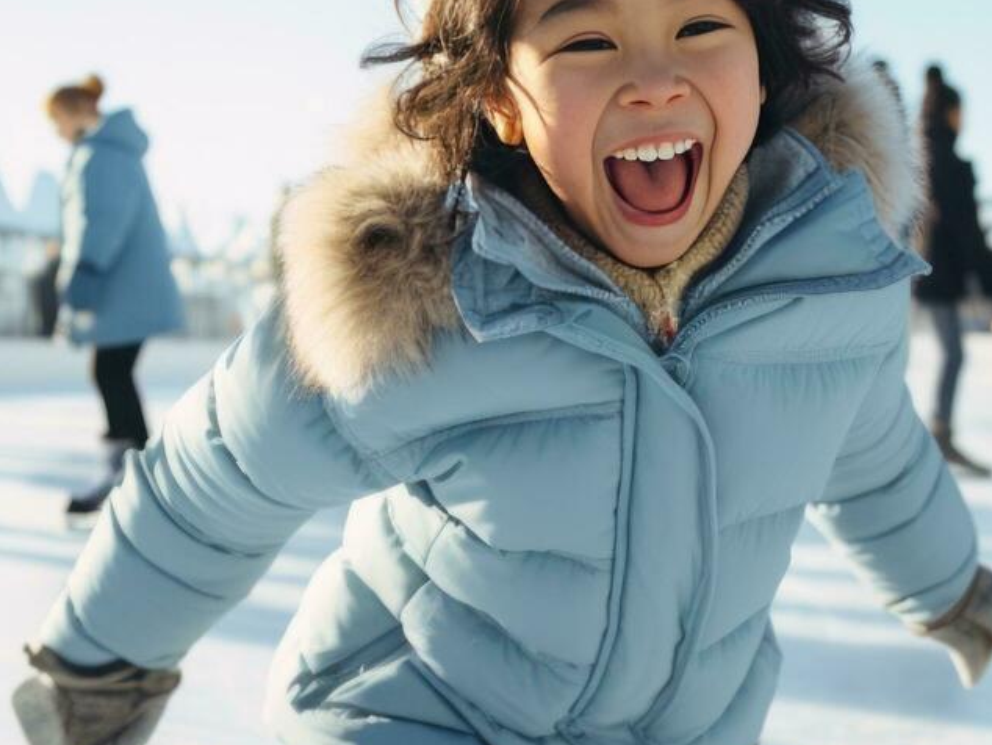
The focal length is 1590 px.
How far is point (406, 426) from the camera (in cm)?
86.4
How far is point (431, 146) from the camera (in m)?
0.938
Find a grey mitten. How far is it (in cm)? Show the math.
Position in the image: (89, 711)
Endpoints: (11, 706), (161, 712)
Apparent span = √((161 - 11)² + (712 - 706)²) = 150 px
Physical span ≈ 9.3 cm
Distance = focal length × physical span / apparent span = 1590 × 9.3 / 150 = 98.6 cm
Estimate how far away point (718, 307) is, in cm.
88.3
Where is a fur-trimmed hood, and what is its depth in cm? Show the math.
Position in the image: (416, 223)
Endpoints: (283, 282), (908, 127)
Apparent span = √((908 - 283)² + (282 - 127)²) = 644 px
Physical span ≈ 35.3 cm
Distance = focal length × physical span / apparent span = 1590 × 35.3 / 644 = 87.2 cm
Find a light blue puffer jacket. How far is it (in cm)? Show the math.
Position in the image: (543, 492)
Endpoints: (66, 658), (902, 354)
Apparent span = √((902 - 66)² + (658 - 354)²) = 890 px
Physical span ≈ 49.2 cm
Distance = focal length × physical span / apparent span = 1590 × 49.2 / 890 = 87.9 cm
